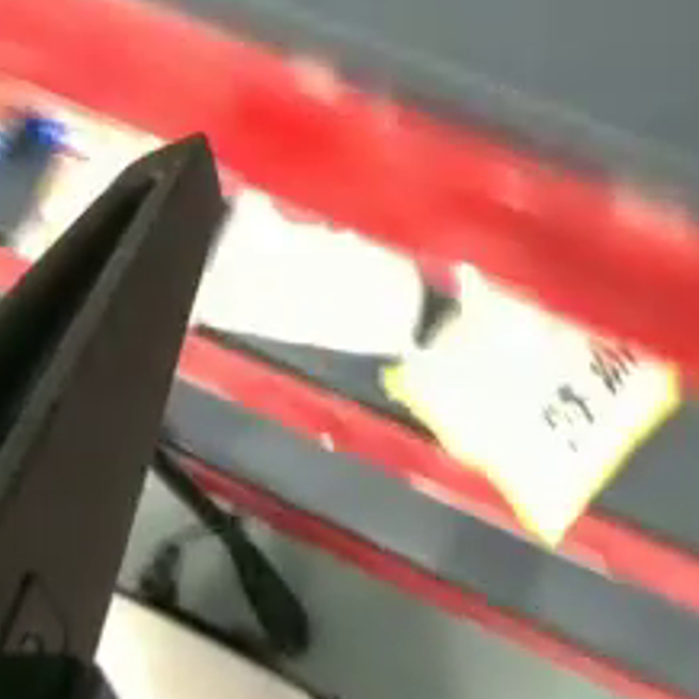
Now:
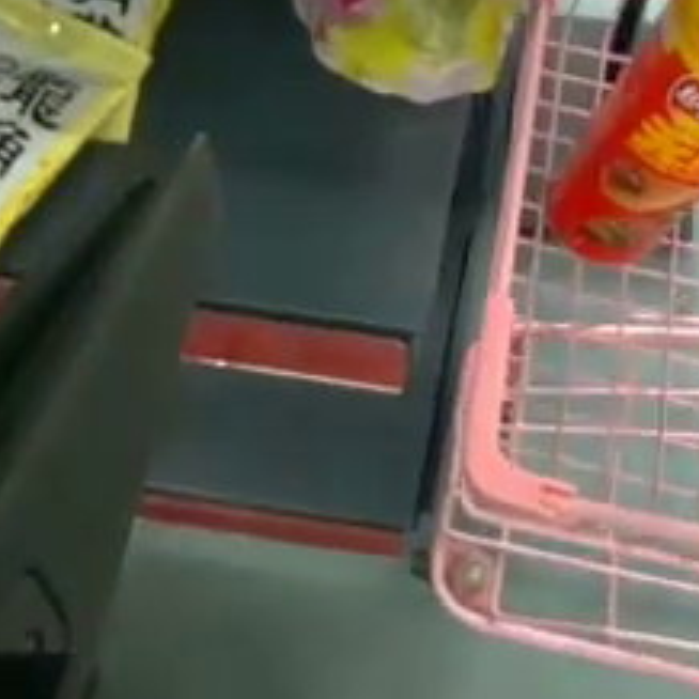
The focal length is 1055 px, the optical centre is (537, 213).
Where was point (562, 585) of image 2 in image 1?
out of view
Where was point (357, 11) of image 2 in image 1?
out of view
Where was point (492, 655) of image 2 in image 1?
out of view
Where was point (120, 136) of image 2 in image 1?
out of view
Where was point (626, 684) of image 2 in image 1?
out of view
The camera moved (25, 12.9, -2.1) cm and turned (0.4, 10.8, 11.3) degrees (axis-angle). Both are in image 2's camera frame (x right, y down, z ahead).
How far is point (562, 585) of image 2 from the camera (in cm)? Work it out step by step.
Same point in image 1: out of view, so can't triangulate
Depth ≈ 104.9 cm
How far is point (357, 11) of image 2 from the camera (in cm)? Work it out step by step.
Same point in image 1: out of view, so can't triangulate
Depth ≈ 64.2 cm
